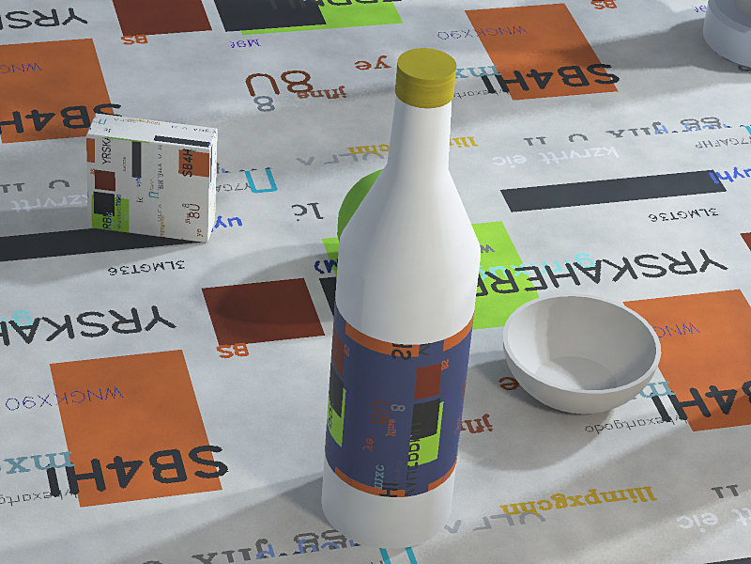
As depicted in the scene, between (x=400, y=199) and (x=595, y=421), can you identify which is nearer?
(x=400, y=199)

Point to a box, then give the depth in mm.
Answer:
(151, 178), 1467 mm

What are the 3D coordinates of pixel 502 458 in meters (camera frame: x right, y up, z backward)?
(0.077, -0.106, -1.341)

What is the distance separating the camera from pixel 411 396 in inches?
47.43

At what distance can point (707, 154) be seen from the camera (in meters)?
1.619

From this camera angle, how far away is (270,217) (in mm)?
1522

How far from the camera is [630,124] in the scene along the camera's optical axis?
1644 mm

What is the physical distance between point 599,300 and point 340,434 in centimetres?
24.6

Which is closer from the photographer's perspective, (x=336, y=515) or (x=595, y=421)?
(x=336, y=515)

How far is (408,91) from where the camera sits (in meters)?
1.117

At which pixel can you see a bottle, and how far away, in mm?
[402,328], 1176 mm

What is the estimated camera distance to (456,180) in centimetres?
157.2

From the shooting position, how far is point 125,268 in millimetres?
1466

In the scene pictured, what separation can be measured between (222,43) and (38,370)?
1.336 ft

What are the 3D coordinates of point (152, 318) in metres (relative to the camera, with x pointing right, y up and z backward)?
(-0.143, -0.023, -1.426)

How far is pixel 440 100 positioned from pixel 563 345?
0.338 meters

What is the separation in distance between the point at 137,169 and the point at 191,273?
0.251ft

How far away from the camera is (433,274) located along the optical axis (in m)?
1.161

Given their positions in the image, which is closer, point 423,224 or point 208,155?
point 423,224
